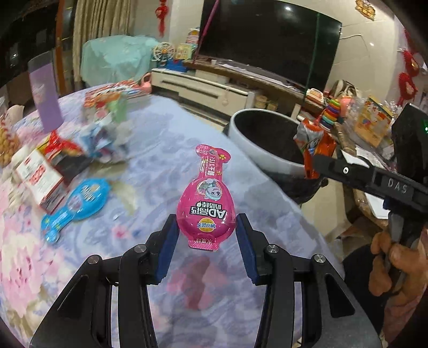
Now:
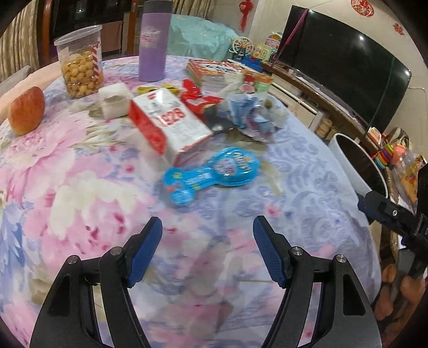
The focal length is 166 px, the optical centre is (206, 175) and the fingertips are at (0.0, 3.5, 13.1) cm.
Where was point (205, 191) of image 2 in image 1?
[66, 228]
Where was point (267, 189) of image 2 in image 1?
[120, 211]
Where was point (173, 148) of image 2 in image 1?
[36, 201]
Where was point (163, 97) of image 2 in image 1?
[33, 158]
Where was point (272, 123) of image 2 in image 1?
[115, 142]
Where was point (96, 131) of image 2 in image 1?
[13, 196]
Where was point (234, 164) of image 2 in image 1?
[80, 198]
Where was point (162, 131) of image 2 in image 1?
[31, 191]
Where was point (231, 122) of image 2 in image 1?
[85, 156]
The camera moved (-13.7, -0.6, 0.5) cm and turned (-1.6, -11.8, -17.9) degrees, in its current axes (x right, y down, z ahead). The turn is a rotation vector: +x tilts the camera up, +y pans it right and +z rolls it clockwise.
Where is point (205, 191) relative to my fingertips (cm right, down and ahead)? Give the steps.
Match in image 1: (66, 228)
Lens distortion: too large to triangulate
Depth ≈ 15.6 cm
Right of the camera = (x − centre x) × depth / focal length = (205 − 206) × 15.6 / 166 = -0.1 cm
Down from the camera = (y − centre y) × depth / focal length = (191 − 175) × 15.6 / 166 = 1.5 cm
Offset = (right, down, depth) − fingertips = (-0.1, 1.5, 15.6) − (0.0, 3.5, 13.1) = (-0.1, -2.0, 2.5) cm
Is that point where the fingertips would close? no
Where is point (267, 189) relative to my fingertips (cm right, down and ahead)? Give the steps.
Match in image 1: (120, 211)
Lens distortion: too large to triangulate
Depth ≈ 17.3 cm
Right of the camera ≈ 6.8 cm
Down from the camera ≈ 1.5 cm
Offset = (right, down, depth) − fingertips = (6.8, 1.5, 17.3) − (0.0, 3.5, 13.1) = (6.8, -2.0, 4.2) cm
Is that point where the fingertips would close? no
